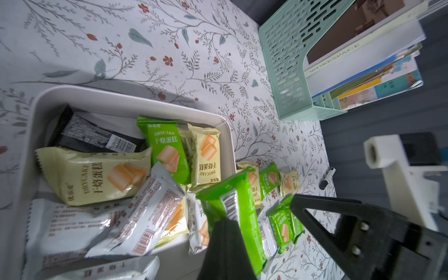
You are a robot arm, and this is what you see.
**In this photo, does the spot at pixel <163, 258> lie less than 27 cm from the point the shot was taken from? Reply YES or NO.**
YES.

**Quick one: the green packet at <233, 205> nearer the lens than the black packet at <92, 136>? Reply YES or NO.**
YES.

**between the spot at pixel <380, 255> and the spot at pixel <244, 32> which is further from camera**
spot at pixel <244, 32>

